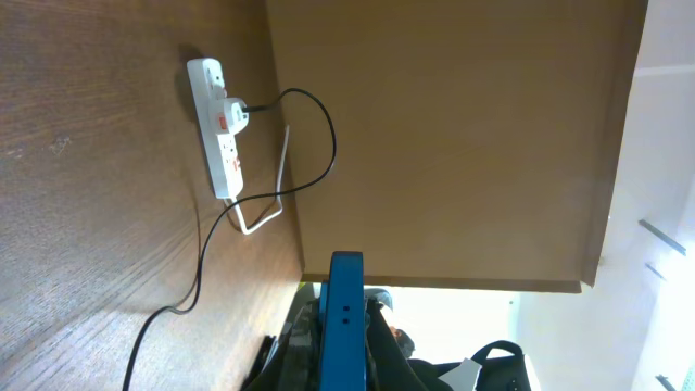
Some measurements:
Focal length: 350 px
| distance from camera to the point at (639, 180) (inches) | 92.6 |
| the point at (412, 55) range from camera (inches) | 31.3 |
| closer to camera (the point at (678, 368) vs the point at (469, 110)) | point at (469, 110) |
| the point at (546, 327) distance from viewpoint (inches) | 116.2 |
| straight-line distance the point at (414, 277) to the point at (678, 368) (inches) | 116.5 |
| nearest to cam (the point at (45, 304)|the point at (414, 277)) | point at (45, 304) |
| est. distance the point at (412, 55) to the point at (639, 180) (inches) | 94.5 |
